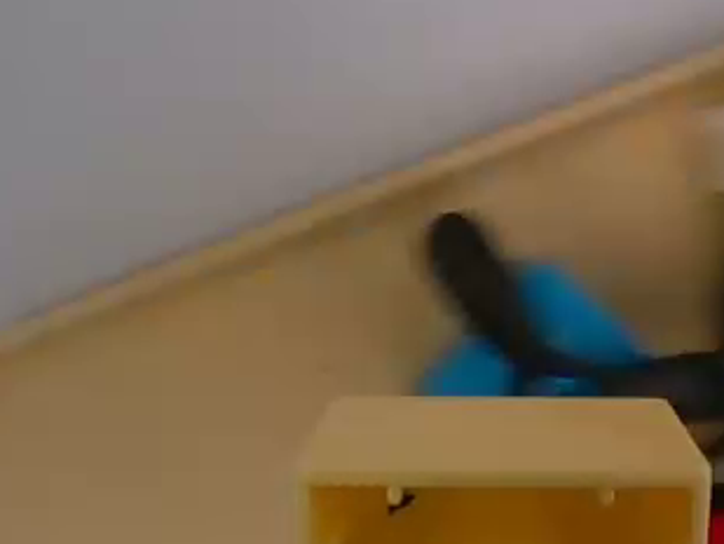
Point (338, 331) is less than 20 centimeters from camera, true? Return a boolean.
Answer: True
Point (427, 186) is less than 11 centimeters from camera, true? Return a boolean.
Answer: False
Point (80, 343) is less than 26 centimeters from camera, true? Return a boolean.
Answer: True
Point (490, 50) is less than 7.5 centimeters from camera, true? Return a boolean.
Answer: False
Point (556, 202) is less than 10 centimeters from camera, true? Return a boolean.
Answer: False
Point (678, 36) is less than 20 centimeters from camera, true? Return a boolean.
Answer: True
